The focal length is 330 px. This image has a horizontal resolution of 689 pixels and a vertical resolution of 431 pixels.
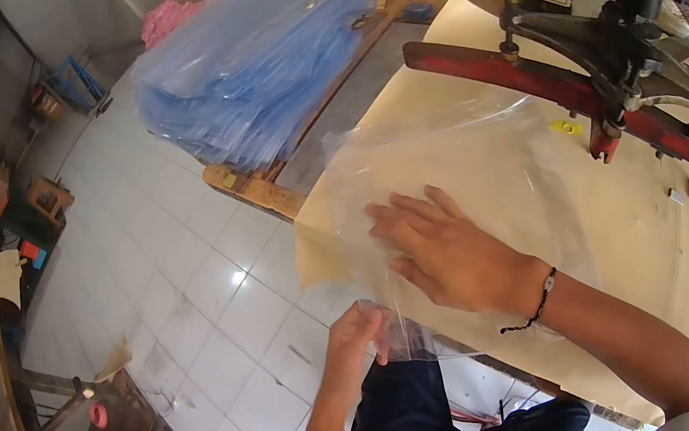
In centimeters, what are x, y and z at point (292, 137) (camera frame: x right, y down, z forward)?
(-7.3, -11.0, 45.0)

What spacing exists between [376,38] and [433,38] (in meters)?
0.107

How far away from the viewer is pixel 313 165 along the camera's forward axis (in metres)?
0.419

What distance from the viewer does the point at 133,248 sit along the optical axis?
67.24 inches

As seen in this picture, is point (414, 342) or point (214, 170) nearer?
point (414, 342)

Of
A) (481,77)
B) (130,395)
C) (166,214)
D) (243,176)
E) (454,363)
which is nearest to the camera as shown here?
(481,77)

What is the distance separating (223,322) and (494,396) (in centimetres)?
115.0

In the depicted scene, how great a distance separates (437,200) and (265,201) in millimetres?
221

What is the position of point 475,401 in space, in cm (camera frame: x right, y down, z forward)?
(44.8, 61.8, 90.9)

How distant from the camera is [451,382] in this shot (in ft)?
3.149

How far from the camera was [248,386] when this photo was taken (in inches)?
45.28

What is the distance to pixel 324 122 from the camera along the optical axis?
462 mm

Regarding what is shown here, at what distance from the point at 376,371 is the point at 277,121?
466mm

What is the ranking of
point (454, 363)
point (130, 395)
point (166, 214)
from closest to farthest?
point (454, 363)
point (130, 395)
point (166, 214)

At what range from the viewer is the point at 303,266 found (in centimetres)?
39.8

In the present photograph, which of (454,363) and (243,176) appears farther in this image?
(454,363)

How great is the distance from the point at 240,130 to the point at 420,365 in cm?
51.5

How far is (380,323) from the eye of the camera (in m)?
0.338

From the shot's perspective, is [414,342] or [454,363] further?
[454,363]

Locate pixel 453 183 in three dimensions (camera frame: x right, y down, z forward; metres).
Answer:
(0.119, -0.036, 0.344)

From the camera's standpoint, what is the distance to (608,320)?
0.193 m

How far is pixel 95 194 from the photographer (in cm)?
215.6

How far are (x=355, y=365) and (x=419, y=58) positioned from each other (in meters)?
0.357
